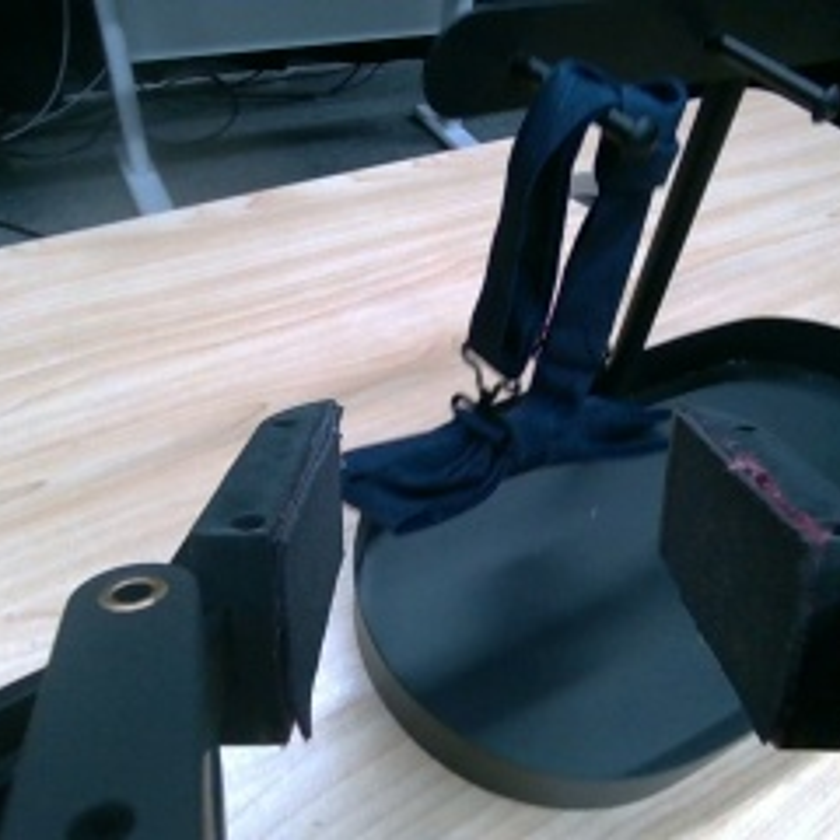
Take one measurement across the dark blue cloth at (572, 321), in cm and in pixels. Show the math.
True span ≈ 10.6 cm
Endpoints: (478, 501), (681, 114)
Span in the image = √((681 − 478)² + (501 − 114)²) = 437 px
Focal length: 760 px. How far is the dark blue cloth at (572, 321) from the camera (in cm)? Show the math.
Distance = focal length × true span ÷ span in the image = 760 × 10.6 ÷ 437 = 18.4 cm
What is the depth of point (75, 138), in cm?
168.2
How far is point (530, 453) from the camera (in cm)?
21.8
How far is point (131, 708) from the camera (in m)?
0.054
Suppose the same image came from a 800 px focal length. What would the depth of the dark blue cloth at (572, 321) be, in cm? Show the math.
Distance = focal length × true span ÷ span in the image = 800 × 10.6 ÷ 437 = 19.4 cm
